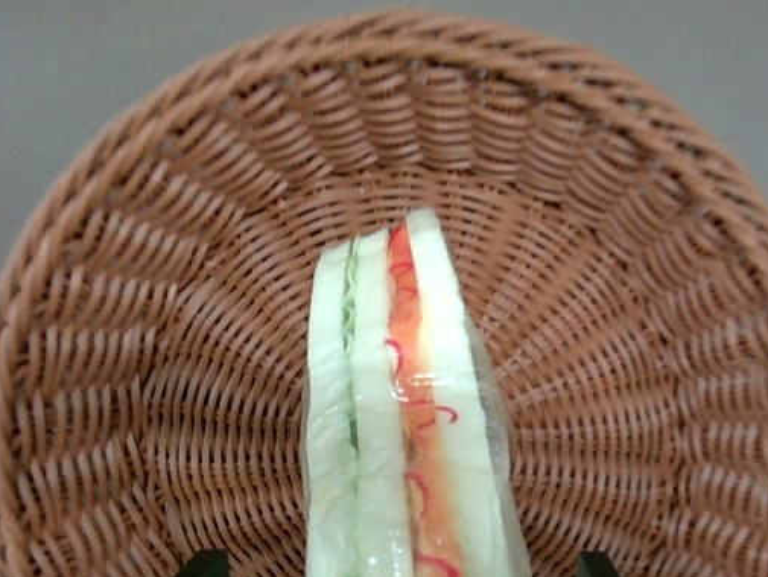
To spot the round reddish-brown wicker basket at (675, 350) near the end of an edge-to-edge sweep of the photo, should the sweep begin at the left or right edge? left
Is the round reddish-brown wicker basket at (675, 350) neither right of the centre nor in the exact middle of the photo? no
